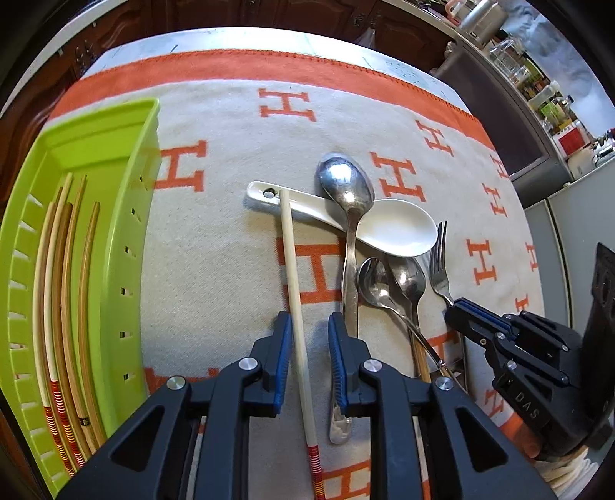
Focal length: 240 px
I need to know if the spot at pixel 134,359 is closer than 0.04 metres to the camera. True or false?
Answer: false
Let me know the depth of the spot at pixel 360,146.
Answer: 178 millimetres, roughly.
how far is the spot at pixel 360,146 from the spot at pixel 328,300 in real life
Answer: The distance is about 130 millimetres.
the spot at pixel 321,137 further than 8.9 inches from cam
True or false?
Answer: false
